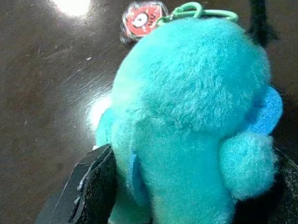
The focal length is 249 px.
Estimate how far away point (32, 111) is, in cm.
15.8
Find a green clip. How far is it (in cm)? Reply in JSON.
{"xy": [198, 11], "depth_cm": 13.9}
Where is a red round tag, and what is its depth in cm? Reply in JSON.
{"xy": [143, 19], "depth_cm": 15.4}
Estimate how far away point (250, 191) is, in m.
0.077
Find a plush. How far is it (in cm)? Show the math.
Pixel: (192, 134)
Edge pixels: (111, 103), (276, 161)
Apparent size = sqrt((276 - 111)**2 + (161 - 103)**2) = 175 px
Physical size ~ 6.0 cm
Distance from the camera = focal length * physical size / apparent size = 249 * 6.0 / 175 = 8.5 cm
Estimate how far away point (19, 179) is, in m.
0.143
